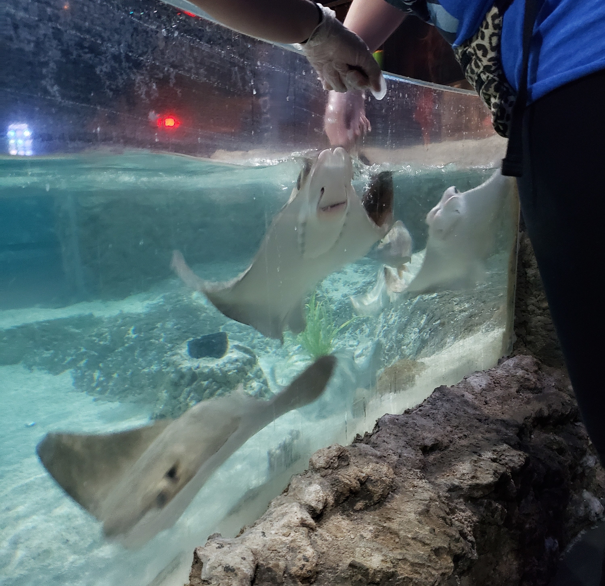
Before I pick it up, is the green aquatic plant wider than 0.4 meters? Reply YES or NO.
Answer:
NO
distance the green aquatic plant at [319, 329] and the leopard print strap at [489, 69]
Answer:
It comes to 0.83 meters.
